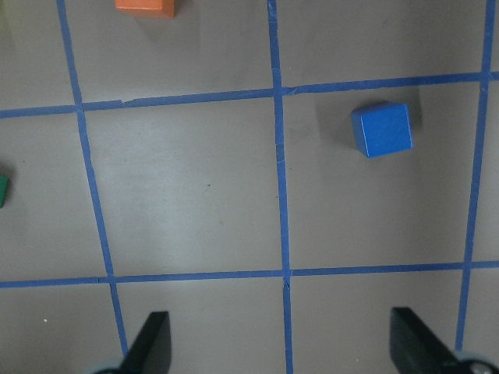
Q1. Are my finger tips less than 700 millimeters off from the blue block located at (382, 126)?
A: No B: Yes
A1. B

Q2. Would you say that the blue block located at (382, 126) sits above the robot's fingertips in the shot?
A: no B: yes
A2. B

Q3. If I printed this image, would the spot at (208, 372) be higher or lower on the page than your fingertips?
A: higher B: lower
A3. B

